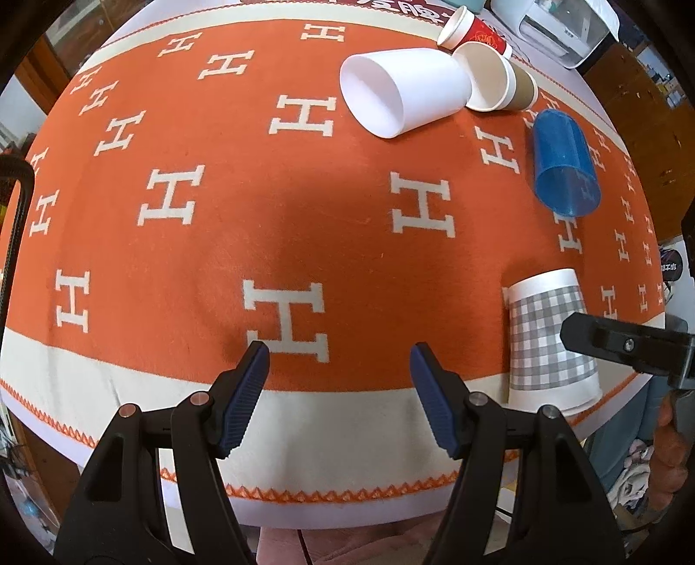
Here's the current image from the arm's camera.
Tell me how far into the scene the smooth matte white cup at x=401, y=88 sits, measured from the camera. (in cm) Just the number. 14.6
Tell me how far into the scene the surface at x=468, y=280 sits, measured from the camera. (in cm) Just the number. 17.8
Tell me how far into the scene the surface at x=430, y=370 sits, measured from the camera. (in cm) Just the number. 9.2
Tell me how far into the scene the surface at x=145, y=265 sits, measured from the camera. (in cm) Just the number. 15.2
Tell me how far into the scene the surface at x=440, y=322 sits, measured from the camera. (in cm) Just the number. 17.0
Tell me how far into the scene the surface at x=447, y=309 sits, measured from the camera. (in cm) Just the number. 17.2
